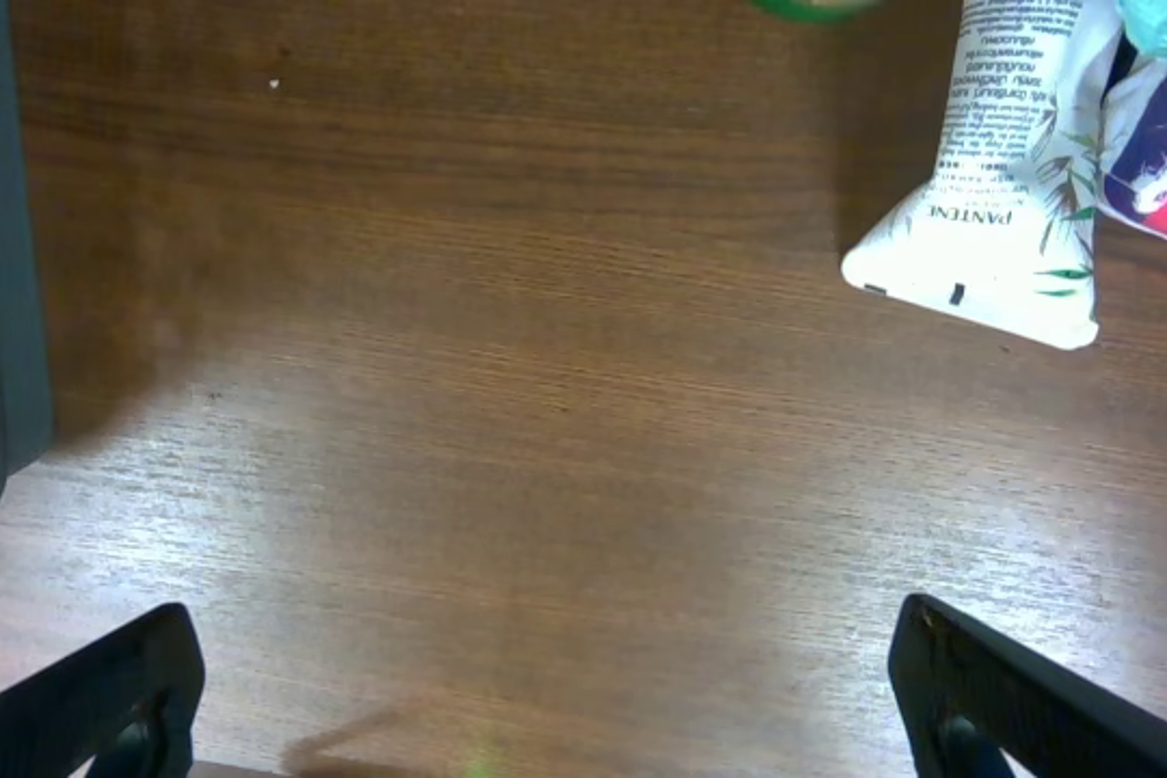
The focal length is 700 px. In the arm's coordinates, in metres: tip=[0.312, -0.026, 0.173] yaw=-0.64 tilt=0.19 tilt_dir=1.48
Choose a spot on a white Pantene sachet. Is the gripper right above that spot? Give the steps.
White Pantene sachet: at (977, 249)
Where the gripper would land: (596, 340)
Offset right in the picture ≈ 0.113 m
Offset up in the picture ≈ 0.041 m
Picture right, in the arm's axes = (cos(yaw), sin(yaw)) = (cos(-0.64), sin(-0.64)) = (0.802, -0.597)
Picture up, in the arm's axes = (-sin(yaw), cos(yaw)) = (0.597, 0.802)
Move = offset right × picture right + offset up × picture up = 0.113 × (0.802, -0.597) + 0.041 × (0.597, 0.802) = (0.115, -0.035) m
New position = tip + move = (0.312, -0.026) + (0.115, -0.035) = (0.427, -0.061) m
Distance to move = √(0.115² + (-0.035)²) = 0.120 m
Lined up (within 0.02 m)? 0.120 ≥ 0.02, so no
